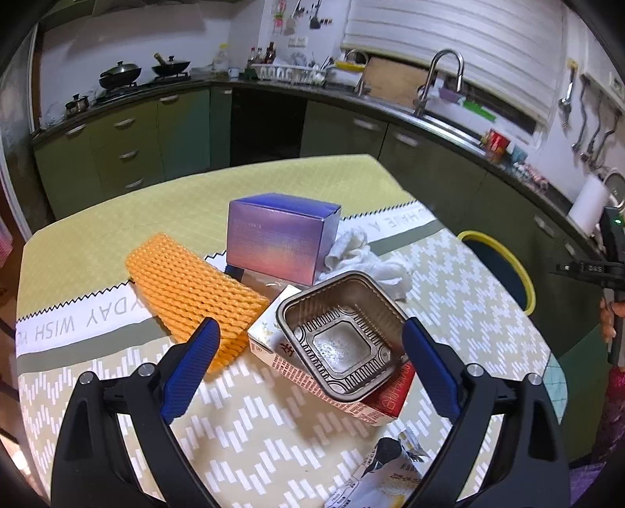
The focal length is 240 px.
The spot at pixel <363, 52> has a depth from the camera of 111.5 cm.
Between the spot at pixel <258, 84> and the spot at pixel <483, 154>, the one closer to the camera is the spot at pixel <483, 154>.
The spot at pixel <155, 141> has a depth from the camera of 120.1 cm.
From the viewpoint of this photo, the spot at pixel <363, 175> is 40.6 cm away.
Along the camera's viewing axis, the spot at pixel <483, 184> is 65.1 cm out.
Seen from the camera, the spot at pixel <336, 226> lies at a depth of 21.2 cm.
The distance separating the spot at pixel <483, 184> and the spot at pixel <363, 52> is roughly 119.6 cm.
